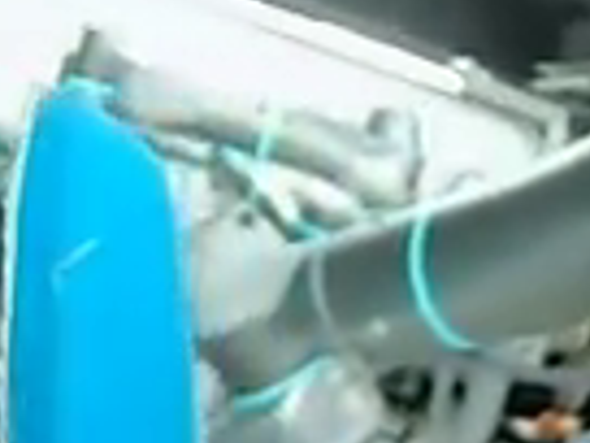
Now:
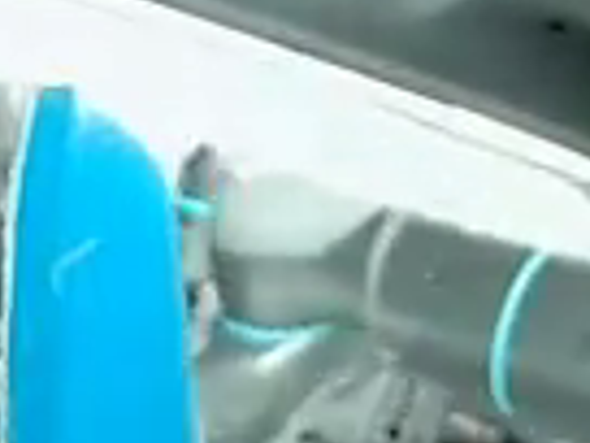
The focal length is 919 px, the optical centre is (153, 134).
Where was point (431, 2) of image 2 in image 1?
out of view
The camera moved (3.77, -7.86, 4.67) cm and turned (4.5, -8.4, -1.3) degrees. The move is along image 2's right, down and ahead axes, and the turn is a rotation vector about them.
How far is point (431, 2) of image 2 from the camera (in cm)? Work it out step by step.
Match in image 1: out of view, so can't triangulate
Estimated depth ≈ 528.8 cm
